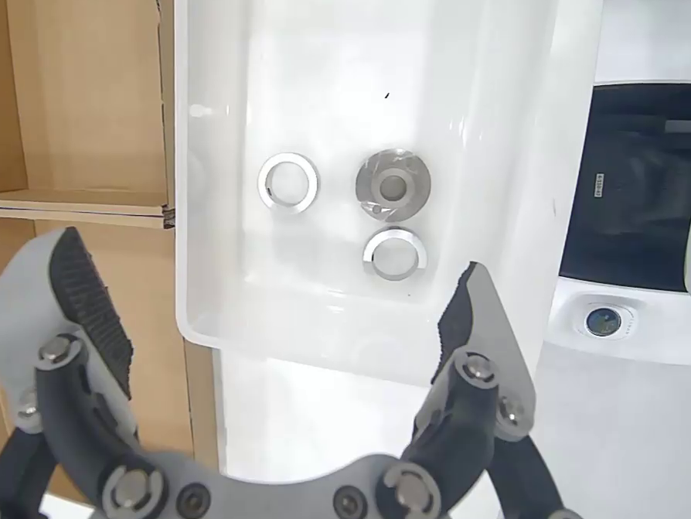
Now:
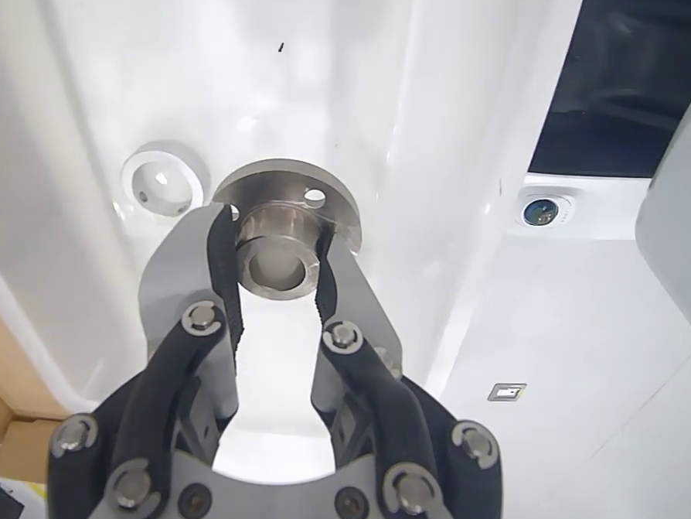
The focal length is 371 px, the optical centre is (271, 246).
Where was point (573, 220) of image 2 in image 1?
[637, 334]
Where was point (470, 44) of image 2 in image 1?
[516, 96]
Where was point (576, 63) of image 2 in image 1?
[619, 190]
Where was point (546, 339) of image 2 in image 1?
[626, 514]
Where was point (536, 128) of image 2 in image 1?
[572, 156]
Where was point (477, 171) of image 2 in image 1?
[530, 189]
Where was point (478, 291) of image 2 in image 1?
[542, 307]
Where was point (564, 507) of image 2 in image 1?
out of view
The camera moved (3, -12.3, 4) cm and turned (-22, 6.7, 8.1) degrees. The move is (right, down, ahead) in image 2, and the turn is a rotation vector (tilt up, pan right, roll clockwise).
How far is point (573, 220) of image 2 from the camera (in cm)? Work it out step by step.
Match in image 1: (637, 334)
Lens distortion: too large to triangulate
Depth ~ 58.2 cm
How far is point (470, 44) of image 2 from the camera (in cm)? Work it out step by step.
Match in image 1: (516, 96)
Lens distortion: too large to triangulate
Depth ~ 16.9 cm
